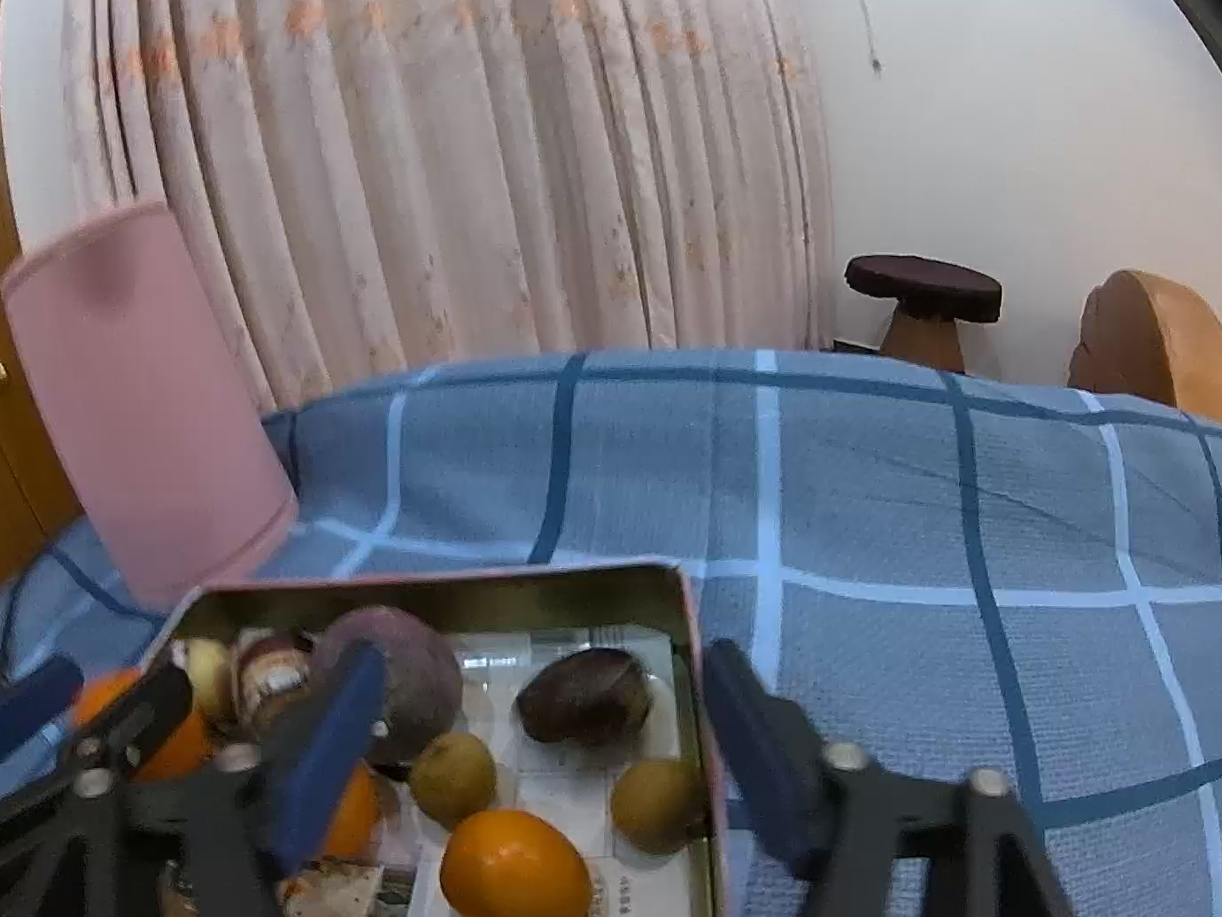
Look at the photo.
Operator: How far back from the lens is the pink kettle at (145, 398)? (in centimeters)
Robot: Around 22.7 cm.
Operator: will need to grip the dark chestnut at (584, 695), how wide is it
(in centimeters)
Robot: Around 4.0 cm.
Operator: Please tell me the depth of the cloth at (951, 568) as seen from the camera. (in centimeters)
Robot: Around 19.0 cm.
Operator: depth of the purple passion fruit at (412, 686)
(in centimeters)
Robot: Around 15.6 cm.
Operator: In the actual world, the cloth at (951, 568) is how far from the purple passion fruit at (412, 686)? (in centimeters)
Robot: Around 22.8 cm.
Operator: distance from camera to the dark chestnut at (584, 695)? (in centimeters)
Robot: Around 15.2 cm.
